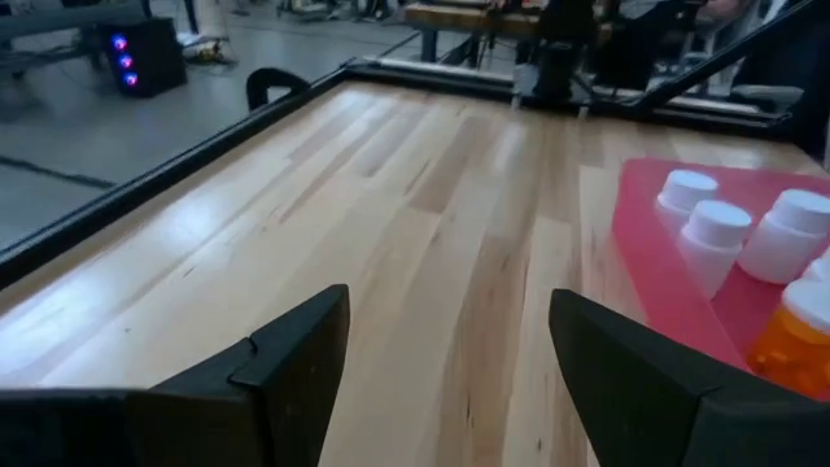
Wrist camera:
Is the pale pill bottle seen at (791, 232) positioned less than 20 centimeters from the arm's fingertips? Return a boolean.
False
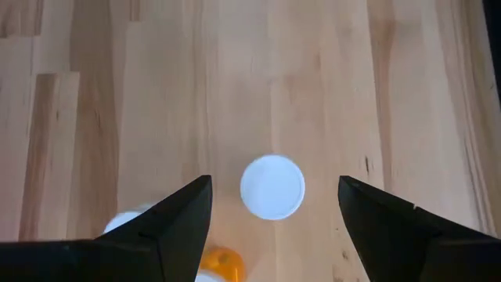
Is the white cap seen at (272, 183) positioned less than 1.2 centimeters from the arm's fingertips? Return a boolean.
False
